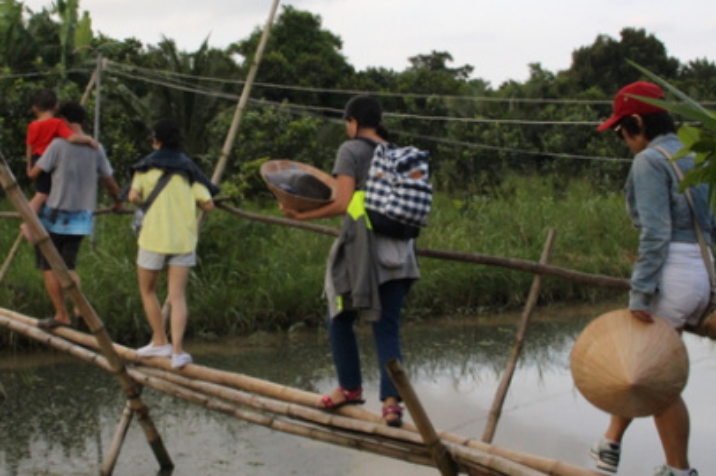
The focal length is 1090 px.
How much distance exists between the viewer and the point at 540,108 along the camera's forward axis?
18648 mm

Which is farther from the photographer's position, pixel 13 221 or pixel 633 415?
pixel 13 221

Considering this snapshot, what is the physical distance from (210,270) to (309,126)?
487 cm

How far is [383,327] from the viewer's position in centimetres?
402

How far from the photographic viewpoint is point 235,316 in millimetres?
10153

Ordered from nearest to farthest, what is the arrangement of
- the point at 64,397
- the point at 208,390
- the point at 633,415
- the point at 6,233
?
the point at 633,415, the point at 208,390, the point at 64,397, the point at 6,233

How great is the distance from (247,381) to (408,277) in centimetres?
107

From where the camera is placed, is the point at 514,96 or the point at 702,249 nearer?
the point at 702,249

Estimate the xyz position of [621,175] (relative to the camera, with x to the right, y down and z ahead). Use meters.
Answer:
(4.17, -1.00, 17.57)

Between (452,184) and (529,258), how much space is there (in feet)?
17.3

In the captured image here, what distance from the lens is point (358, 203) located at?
12.9ft

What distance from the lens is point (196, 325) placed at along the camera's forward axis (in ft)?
32.7

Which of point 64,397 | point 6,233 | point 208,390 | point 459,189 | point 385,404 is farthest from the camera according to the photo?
point 459,189

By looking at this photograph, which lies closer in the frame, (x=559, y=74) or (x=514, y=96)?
(x=514, y=96)

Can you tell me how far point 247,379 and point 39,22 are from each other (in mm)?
12143

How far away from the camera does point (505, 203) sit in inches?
543

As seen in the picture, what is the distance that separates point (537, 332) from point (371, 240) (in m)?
6.65

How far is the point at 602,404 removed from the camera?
10.7ft

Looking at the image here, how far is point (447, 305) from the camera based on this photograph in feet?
37.4

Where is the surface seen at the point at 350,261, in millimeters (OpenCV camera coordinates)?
(-29, 85, 3934)

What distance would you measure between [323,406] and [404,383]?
80cm

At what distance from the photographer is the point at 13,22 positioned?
14684 mm

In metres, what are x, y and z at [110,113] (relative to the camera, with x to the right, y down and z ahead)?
(-3.18, -1.60, 13.76)
